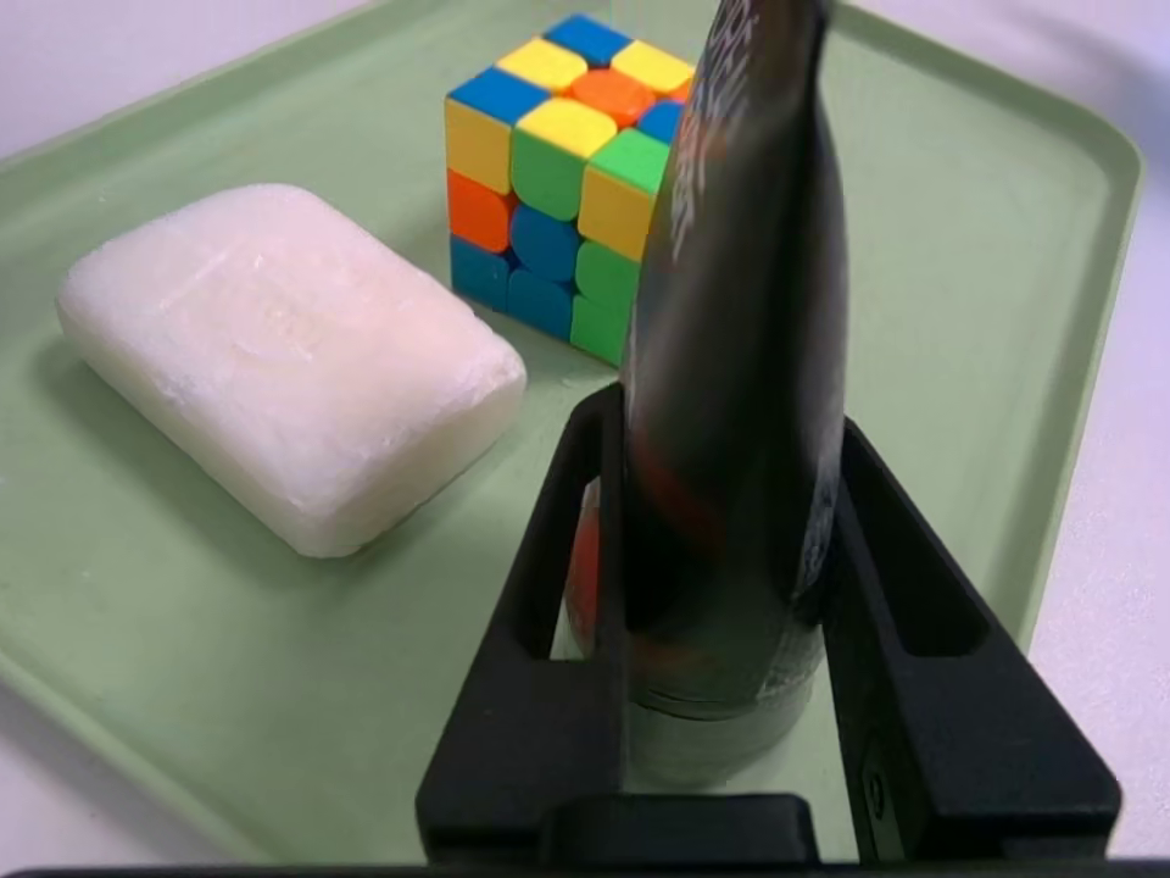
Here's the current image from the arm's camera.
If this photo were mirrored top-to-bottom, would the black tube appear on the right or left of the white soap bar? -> right
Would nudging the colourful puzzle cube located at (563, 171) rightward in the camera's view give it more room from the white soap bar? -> yes
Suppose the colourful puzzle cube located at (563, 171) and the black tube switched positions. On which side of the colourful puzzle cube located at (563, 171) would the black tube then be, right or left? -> left
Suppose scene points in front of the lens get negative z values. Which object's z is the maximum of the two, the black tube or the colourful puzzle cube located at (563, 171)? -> the black tube
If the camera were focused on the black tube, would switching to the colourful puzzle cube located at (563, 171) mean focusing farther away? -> yes
